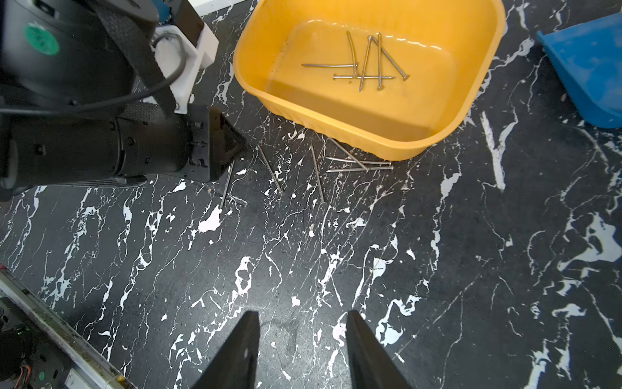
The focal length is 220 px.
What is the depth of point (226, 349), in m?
0.072
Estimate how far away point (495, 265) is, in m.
0.206
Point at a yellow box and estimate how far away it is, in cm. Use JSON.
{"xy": [441, 37], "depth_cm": 24.2}
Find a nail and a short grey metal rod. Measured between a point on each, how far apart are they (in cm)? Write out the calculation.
Nail: pixel (370, 35), depth: about 27.8 cm
Short grey metal rod: pixel (264, 158), depth: about 29.2 cm
Difference in the image plane: about 19.9 cm
Depth difference = 29.2 - 27.8 = 1.4 cm
Distance = sqrt(difference in the image plane^2 + depth difference^2) = sqrt(19.9^2 + 1.4^2) = 19.9 cm
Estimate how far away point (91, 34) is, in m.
0.113
